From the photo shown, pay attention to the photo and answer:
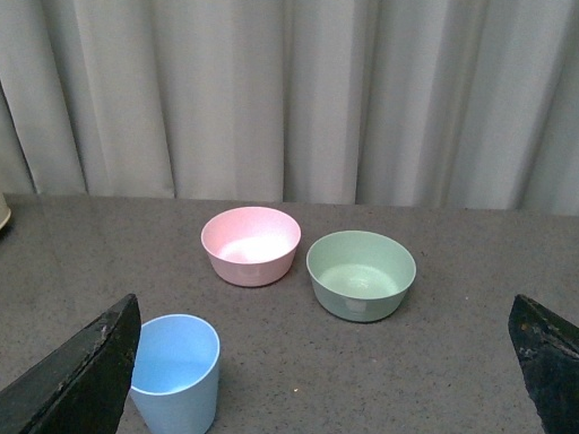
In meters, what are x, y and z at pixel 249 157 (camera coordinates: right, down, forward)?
(-0.060, -0.088, 0.663)

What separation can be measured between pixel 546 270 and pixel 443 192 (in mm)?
216

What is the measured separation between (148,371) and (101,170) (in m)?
0.412

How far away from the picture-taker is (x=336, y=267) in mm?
550

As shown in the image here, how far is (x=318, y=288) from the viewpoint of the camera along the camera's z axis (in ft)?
1.591

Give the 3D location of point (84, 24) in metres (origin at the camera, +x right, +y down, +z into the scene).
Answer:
(-0.256, -0.241, 0.546)

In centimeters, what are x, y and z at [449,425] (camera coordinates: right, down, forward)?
(13.5, 17.7, 38.6)

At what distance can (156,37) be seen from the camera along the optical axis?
0.598 m

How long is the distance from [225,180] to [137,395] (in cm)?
41.6

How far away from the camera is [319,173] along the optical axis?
27.35 inches

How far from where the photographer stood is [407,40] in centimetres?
60.2

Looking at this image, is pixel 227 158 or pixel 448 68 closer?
pixel 448 68

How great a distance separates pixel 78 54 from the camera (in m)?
0.597

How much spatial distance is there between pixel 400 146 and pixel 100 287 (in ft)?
1.512

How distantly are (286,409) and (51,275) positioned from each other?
1.124 feet

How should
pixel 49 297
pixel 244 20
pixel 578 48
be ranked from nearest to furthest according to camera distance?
pixel 49 297
pixel 244 20
pixel 578 48

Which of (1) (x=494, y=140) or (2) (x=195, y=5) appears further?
(1) (x=494, y=140)

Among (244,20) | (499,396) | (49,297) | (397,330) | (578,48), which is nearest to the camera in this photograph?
(499,396)

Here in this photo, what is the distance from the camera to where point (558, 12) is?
552 millimetres

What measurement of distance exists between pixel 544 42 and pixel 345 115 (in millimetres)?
267

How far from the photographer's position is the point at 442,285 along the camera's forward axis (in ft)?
1.773

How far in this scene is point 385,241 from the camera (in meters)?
0.539

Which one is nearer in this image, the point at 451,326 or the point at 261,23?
the point at 451,326
